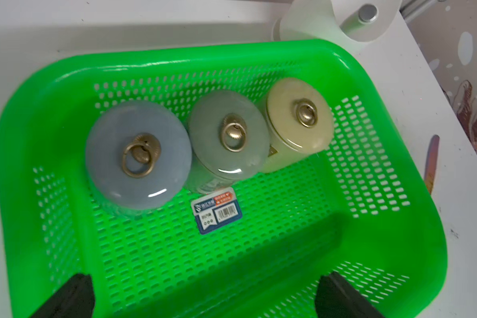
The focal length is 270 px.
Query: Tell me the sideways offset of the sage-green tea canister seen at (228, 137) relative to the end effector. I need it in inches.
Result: 0.7 inches to the right
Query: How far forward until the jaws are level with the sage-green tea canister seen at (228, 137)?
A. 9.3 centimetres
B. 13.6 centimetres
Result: B.
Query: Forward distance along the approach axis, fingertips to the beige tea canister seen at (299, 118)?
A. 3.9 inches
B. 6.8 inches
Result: B.
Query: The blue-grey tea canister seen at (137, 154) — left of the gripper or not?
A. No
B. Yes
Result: B.
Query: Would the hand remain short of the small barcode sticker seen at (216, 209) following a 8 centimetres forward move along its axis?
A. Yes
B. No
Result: A.
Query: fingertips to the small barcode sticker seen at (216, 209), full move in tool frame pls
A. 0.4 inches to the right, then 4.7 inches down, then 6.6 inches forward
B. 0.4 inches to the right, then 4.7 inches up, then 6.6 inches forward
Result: A.
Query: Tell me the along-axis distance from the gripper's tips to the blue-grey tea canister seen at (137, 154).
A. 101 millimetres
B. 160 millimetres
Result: A.
